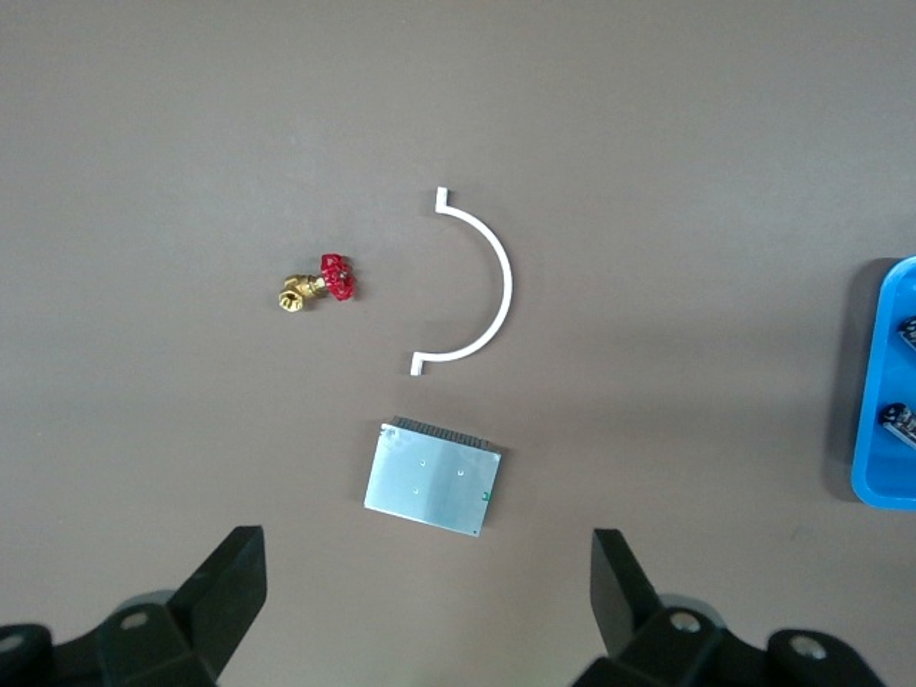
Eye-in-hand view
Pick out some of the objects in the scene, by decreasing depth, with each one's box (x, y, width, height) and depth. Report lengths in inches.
1. silver metal box: [365, 418, 136, 119], 23.4 in
2. blue plastic tray: [852, 256, 64, 255], 23.3 in
3. white curved plastic handle: [411, 187, 101, 189], 22.5 in
4. brass valve: [279, 253, 77, 59], 22.1 in

